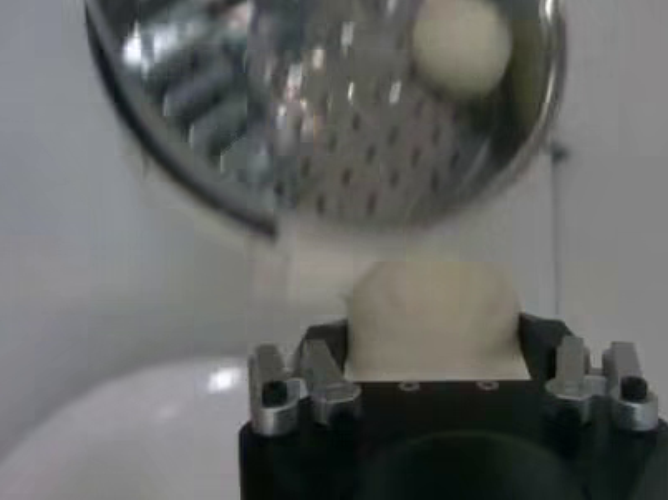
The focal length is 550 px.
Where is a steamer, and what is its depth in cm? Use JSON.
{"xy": [315, 48], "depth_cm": 36.9}
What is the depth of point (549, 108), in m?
0.358
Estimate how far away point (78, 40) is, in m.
0.443
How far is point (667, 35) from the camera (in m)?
0.652
